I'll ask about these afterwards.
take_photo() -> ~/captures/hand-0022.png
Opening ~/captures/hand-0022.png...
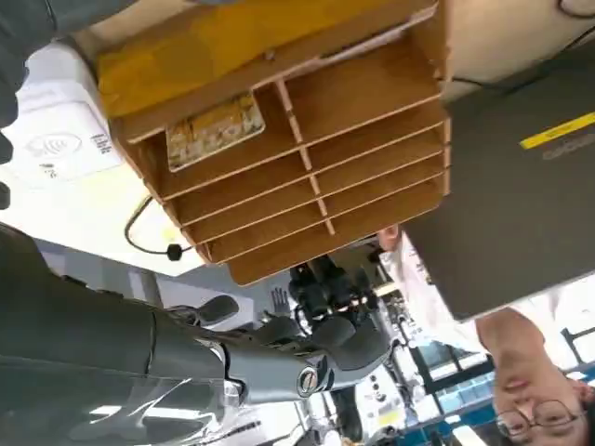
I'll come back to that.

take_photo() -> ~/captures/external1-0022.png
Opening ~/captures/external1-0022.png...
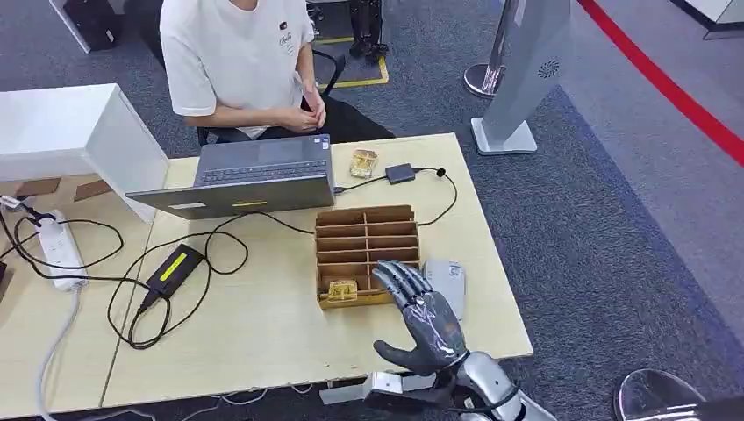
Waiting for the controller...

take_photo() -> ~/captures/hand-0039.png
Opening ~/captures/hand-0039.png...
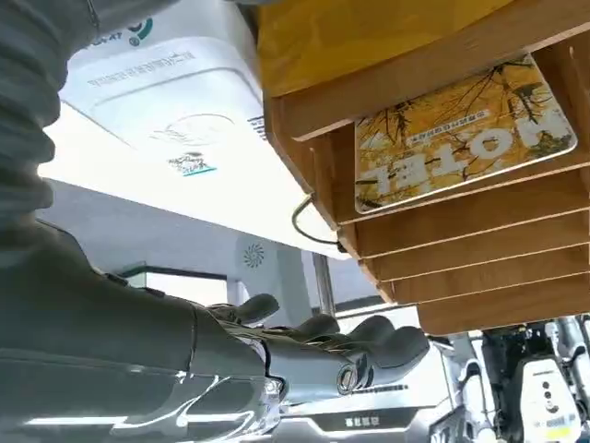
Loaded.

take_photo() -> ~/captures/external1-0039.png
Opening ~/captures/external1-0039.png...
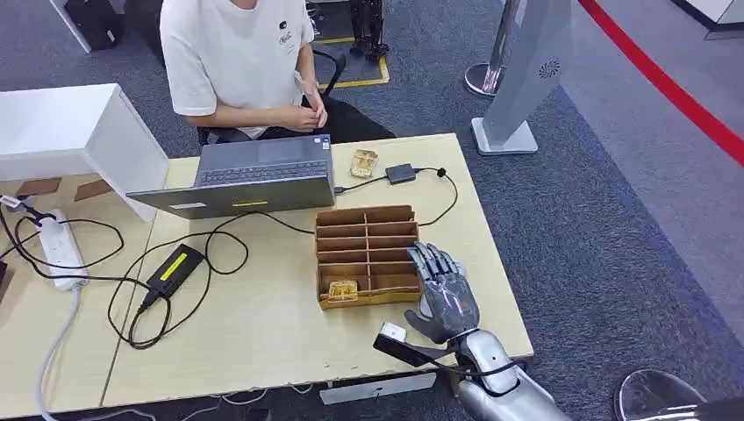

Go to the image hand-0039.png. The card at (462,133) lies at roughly 105 millimetres from the camera.
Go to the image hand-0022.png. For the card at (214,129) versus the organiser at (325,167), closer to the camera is the card.
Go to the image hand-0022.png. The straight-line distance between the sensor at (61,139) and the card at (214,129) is 123 millimetres.
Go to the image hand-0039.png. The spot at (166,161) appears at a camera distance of 227 millimetres.
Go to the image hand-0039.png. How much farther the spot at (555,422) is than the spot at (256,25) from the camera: 1512 millimetres.
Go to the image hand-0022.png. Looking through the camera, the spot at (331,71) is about 287 millimetres away.
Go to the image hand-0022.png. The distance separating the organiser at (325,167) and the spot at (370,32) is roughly 94 millimetres.
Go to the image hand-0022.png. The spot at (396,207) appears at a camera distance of 349 millimetres.
